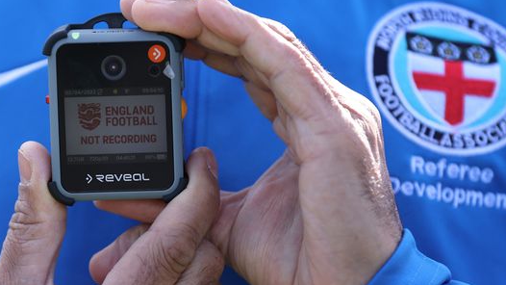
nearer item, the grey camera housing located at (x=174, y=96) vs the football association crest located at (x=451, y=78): The grey camera housing
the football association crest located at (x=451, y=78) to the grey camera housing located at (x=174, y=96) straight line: 0.170 meters
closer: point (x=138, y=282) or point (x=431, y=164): Point (x=138, y=282)
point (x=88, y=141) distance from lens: 0.534 meters
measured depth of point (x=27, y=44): 0.605 meters
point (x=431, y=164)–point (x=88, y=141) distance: 0.190 meters
